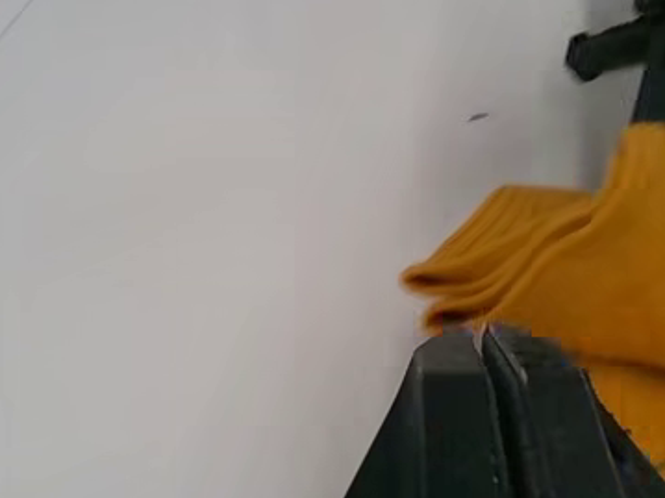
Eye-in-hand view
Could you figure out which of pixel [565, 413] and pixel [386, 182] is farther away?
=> pixel [386, 182]
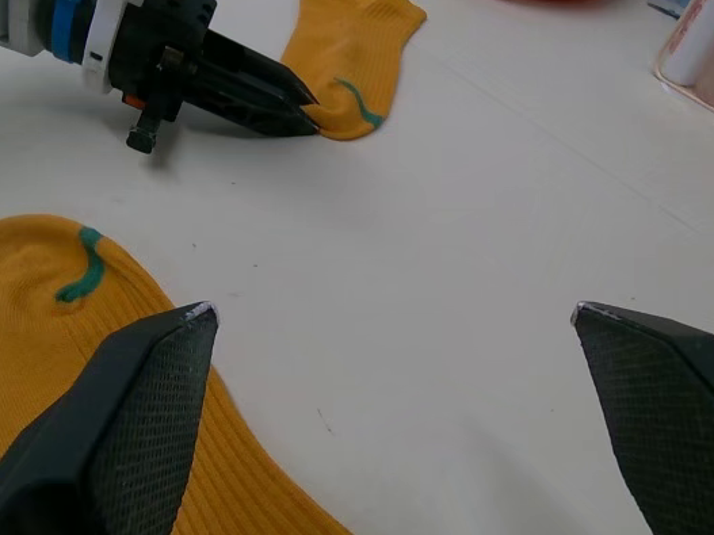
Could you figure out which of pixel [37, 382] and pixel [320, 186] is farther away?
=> pixel [320, 186]
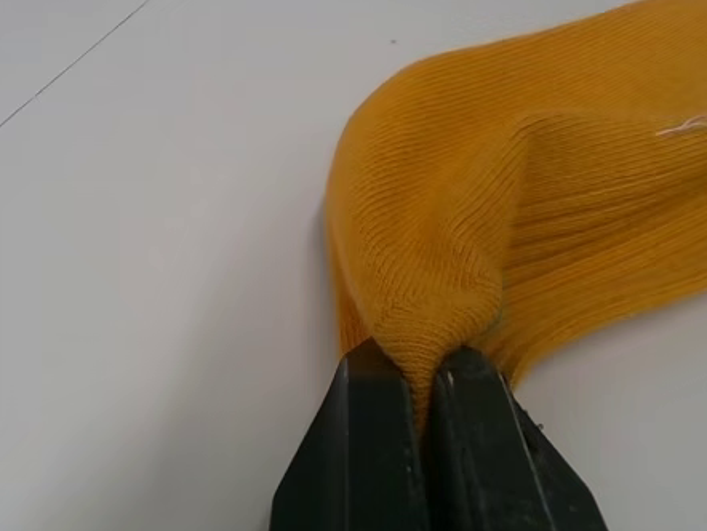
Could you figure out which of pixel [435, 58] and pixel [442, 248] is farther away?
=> pixel [435, 58]
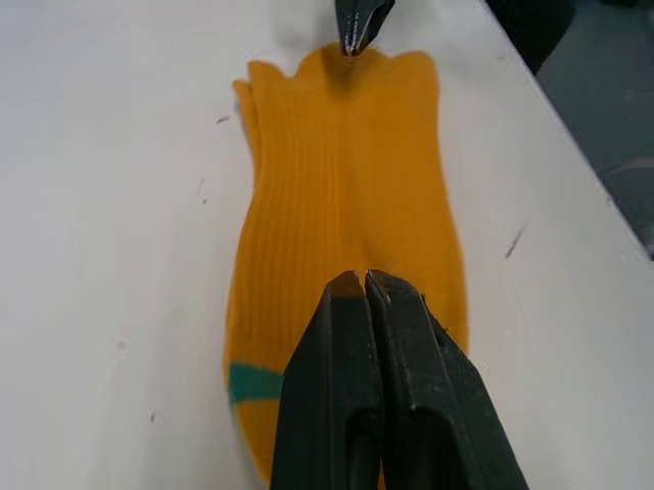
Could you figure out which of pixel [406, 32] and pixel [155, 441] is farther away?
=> pixel [406, 32]
